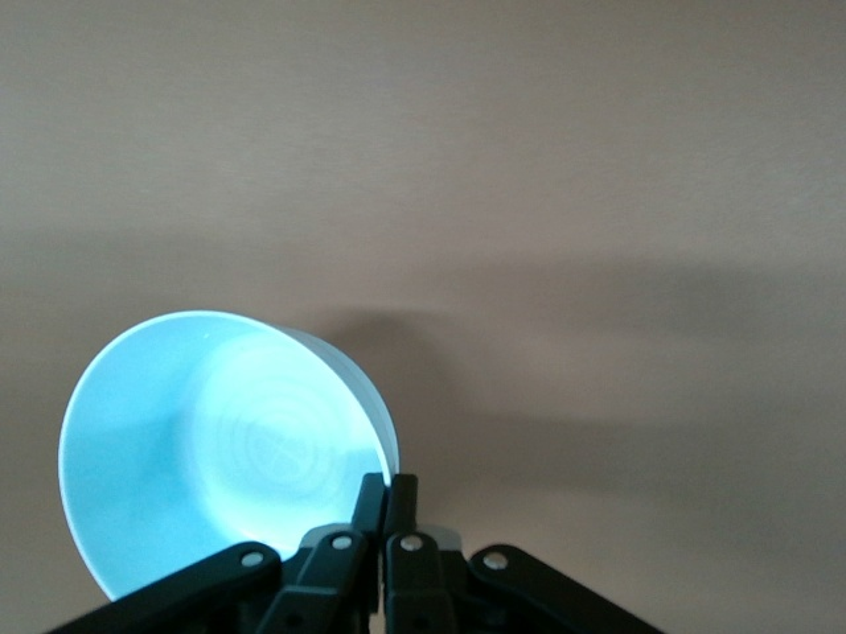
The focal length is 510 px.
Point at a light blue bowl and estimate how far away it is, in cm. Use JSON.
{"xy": [218, 429], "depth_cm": 19.3}
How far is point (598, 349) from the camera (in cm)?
23.3
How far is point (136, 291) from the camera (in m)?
0.254
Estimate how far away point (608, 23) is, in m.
0.210
